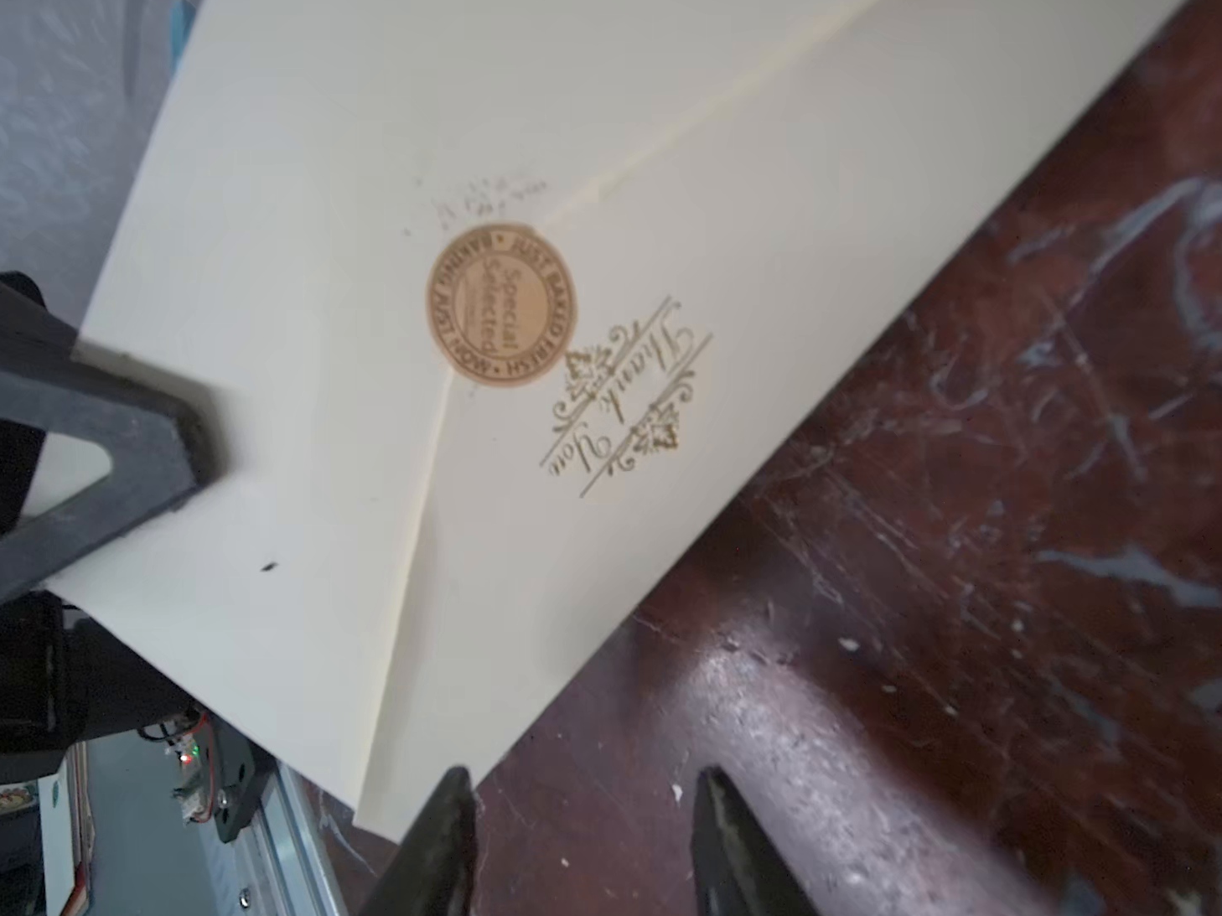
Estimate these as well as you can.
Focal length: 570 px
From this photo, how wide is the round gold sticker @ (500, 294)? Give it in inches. 1 inch
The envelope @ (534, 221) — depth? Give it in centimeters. Somewhere near 9 centimeters.
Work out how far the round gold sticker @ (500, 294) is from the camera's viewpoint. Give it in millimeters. It's 93 millimeters away.
